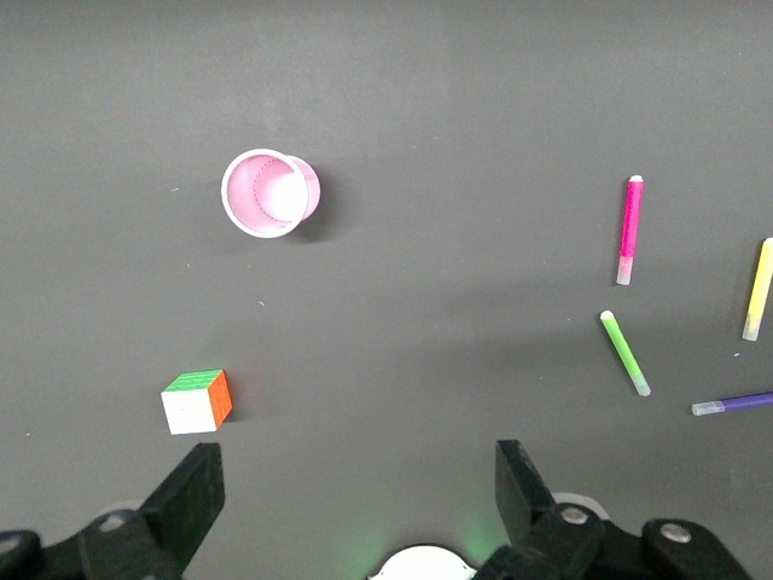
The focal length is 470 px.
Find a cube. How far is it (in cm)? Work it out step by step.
Location: (197, 401)
Edges: (190, 372), (203, 432)
Size in the image = √((203 - 190)² + (432 - 372)²) = 61 px
Actual size ≈ 8.4 cm
Depth = focal length · actual size / size in the image = 470 · 8.4 / 61 = 64.7 cm
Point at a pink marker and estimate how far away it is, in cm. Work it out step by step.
Location: (634, 184)
Edges: (623, 284), (637, 175)
Size in the image = √((637 - 623)² + (284 - 175)²) = 110 px
Actual size ≈ 13.4 cm
Depth = focal length · actual size / size in the image = 470 · 13.4 / 110 = 57.3 cm
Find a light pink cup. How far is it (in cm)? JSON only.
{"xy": [269, 187], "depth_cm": 56.9}
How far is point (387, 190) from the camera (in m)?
0.572
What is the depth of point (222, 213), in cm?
58.5
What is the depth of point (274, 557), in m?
0.721
